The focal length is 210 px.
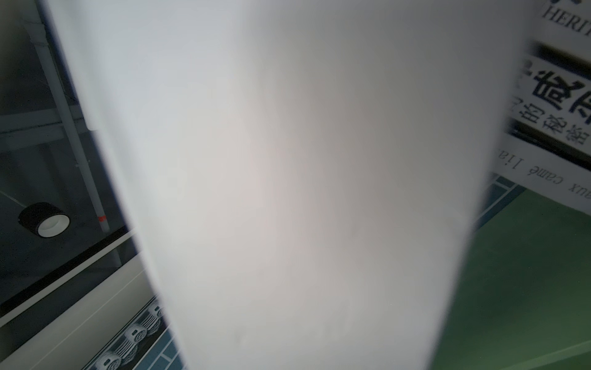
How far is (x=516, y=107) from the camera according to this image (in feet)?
0.468

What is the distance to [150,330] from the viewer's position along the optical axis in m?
0.673

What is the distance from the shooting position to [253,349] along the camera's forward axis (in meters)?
0.074

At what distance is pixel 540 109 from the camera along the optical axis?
13.8cm

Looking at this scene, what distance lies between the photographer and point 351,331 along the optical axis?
0.218 feet

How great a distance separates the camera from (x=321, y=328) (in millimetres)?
67

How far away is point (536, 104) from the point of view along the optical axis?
13.8 cm

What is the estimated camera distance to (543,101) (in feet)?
0.445
